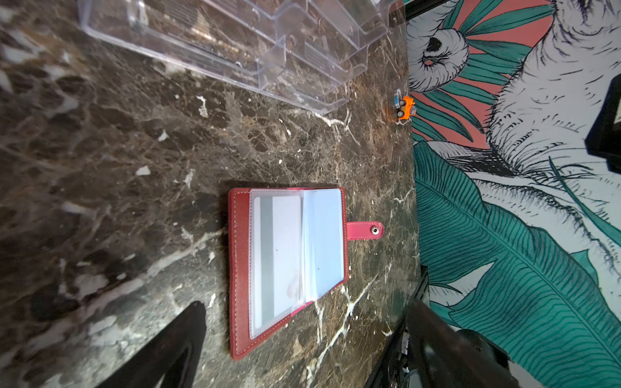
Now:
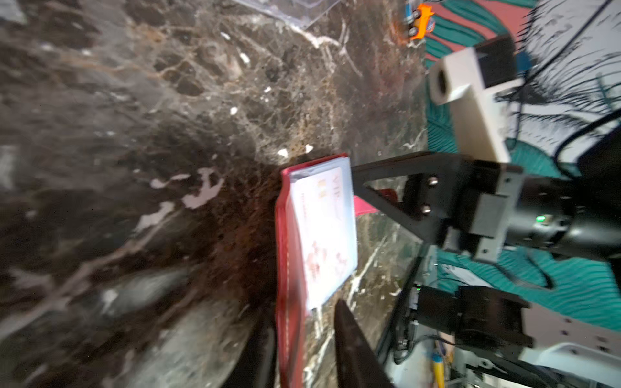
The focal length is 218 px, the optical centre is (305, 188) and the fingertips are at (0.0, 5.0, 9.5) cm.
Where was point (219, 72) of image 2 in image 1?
[275, 139]
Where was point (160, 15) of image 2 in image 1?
[254, 111]
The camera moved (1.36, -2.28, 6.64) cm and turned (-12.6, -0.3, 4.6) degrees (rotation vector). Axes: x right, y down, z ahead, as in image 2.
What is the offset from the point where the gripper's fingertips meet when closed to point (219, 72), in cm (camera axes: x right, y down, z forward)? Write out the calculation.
In image 1: (275, 139)
Lens distortion: small
Without the rotation = (275, 139) rotated by (12.6, 0.3, -4.6) degrees = (268, 88)
Disparity in x = 268 - 219 = 49 px
Pixels from centre = 268 - 305 = -37 px
Depth = (focal length * move right - pixels from centre * move ahead) / disparity = (218 * 1.36 - (-37) * 6.64) / 49 = (296.48 - (-245.68)) / 49 = 542.16 / 49 = 11.1 cm
Right of the camera: about -4.4 cm
Down from the camera: about -5.5 cm
From the fingertips = (right, down, depth) - fingertips = (-4.4, -5.5, 11.1) - (0.0, 5.0, 9.5) = (-4.4, -10.5, 1.6) cm
Between the fingers? no
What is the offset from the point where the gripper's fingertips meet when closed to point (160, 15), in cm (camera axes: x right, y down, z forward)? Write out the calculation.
In image 1: (254, 111)
Lens distortion: small
Without the rotation = (254, 111) rotated by (12.6, 0.3, -4.6) degrees = (241, 57)
Disparity in x = 241 - 160 = 81 px
Pixels from centre = 241 - 305 = -64 px
Depth = (focal length * move right - pixels from centre * move ahead) / disparity = (218 * 1.36 - (-64) * 6.64) / 81 = (296.48 - (-424.96)) / 81 = 721.44 / 81 = 8.9 cm
Right of the camera: about -5.9 cm
Down from the camera: about -6.7 cm
From the fingertips = (right, down, depth) - fingertips = (-5.9, -6.7, 8.9) - (0.0, 5.0, 9.5) = (-5.9, -11.7, -0.6) cm
Between the fingers? no
